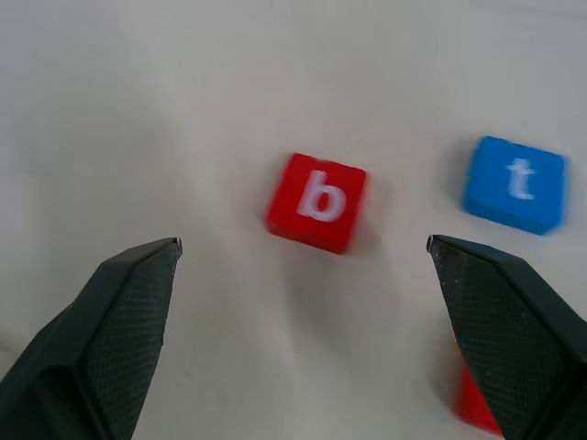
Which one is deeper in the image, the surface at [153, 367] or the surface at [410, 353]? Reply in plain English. Between the surface at [410, 353] and the surface at [153, 367], the object deeper in the scene is the surface at [410, 353].
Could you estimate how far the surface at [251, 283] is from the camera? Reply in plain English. The surface at [251, 283] has a depth from the camera of 12.4 centimeters.
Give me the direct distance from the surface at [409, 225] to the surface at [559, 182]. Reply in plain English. The surface at [409, 225] and the surface at [559, 182] sit about 5.4 centimeters from each other.
